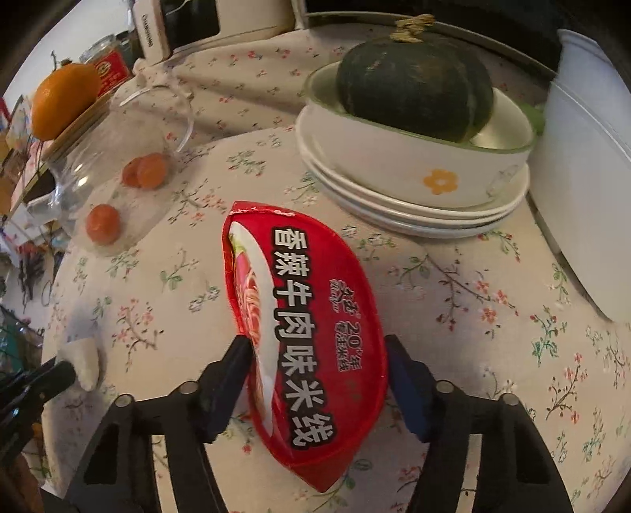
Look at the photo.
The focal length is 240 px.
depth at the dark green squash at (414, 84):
8.1 centimeters
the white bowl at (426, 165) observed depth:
8.3 centimeters
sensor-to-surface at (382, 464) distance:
7.9 centimeters
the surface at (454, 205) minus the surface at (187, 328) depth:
-3.4 centimeters
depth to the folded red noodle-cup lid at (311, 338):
8.7 centimeters
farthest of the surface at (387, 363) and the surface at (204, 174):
the surface at (204, 174)
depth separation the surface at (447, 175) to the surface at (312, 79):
3.6 centimeters
